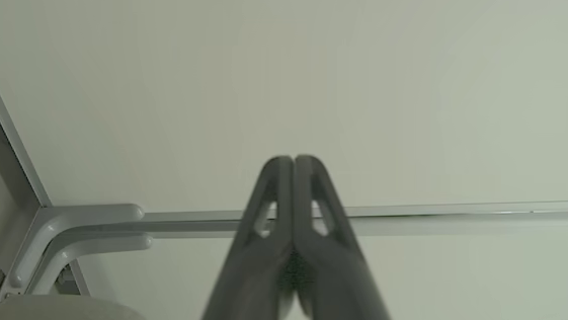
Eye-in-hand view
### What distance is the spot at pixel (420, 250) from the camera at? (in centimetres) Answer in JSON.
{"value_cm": 97.5}

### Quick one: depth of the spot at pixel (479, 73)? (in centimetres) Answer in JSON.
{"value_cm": 72.5}

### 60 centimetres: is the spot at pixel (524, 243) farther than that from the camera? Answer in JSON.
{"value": true}

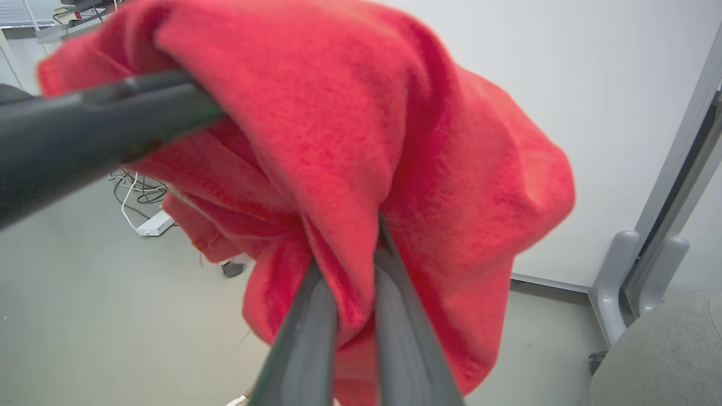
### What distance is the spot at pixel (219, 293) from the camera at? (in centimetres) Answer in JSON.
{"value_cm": 80.2}

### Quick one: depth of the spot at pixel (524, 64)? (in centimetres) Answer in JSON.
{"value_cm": 46.4}

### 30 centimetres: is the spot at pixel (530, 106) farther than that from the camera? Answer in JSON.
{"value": true}

